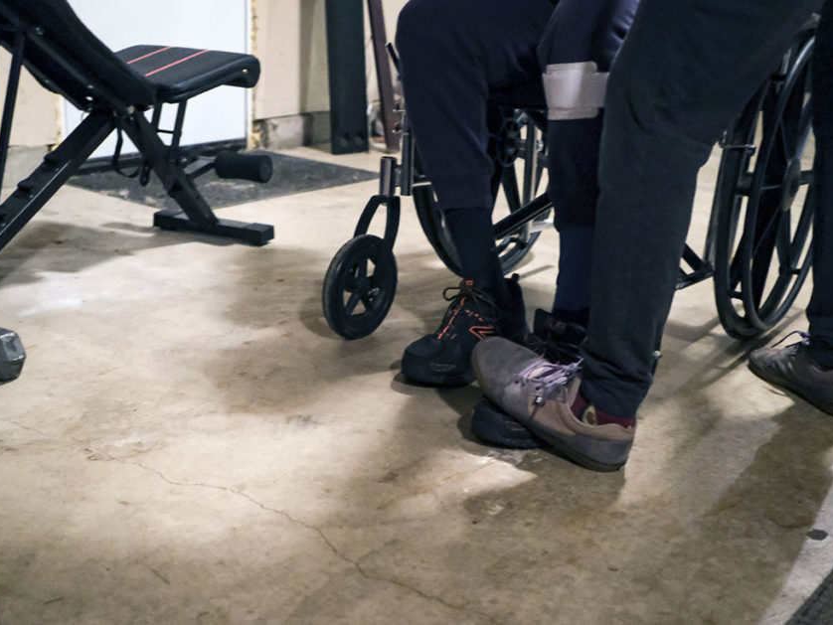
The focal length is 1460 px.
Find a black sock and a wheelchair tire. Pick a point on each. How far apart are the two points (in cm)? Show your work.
Black sock: at (475, 247), depth ≈ 249.7 cm
Wheelchair tire: at (764, 204), depth ≈ 267.3 cm
Gap across the image ≈ 54.4 cm
Depth gap = 267.3 − 249.7 = 17.6 cm
Distance = √(gap across the image² + depth gap²) = √(54.4² + 17.6²) = 57.2 cm
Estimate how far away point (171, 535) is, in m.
2.06
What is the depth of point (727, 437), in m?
2.39
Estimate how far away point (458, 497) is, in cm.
217.1
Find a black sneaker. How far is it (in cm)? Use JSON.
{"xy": [552, 350], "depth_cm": 239.4}
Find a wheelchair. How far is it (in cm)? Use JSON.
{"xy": [521, 212], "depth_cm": 283.8}
